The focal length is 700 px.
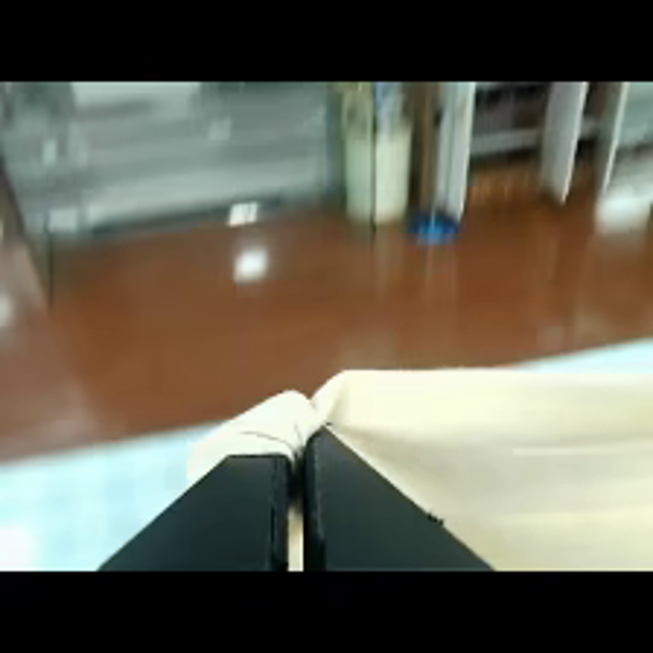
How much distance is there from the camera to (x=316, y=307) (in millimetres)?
1263

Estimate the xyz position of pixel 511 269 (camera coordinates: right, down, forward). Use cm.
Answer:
(39.6, -13.1, 133.9)

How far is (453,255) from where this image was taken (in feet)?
4.564

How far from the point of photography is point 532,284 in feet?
4.246

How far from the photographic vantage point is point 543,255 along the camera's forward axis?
4.510ft

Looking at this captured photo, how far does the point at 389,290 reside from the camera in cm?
129.9

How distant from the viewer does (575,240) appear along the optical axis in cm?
141.6

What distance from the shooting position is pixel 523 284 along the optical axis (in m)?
1.296

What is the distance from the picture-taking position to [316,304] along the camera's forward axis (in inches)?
50.00

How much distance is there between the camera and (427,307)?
1248 millimetres
